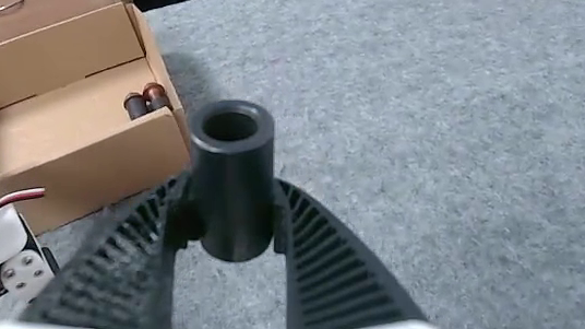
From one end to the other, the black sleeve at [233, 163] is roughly 0.043 m.
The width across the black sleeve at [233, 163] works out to 0.020 m.
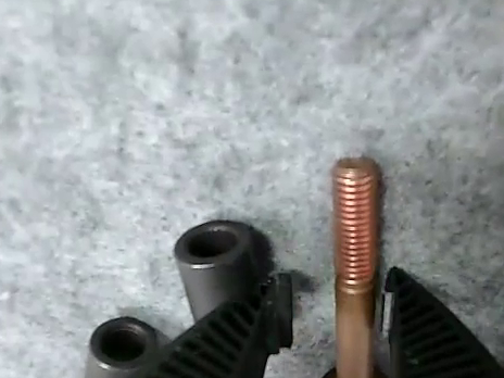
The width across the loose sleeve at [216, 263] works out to 0.023 m.
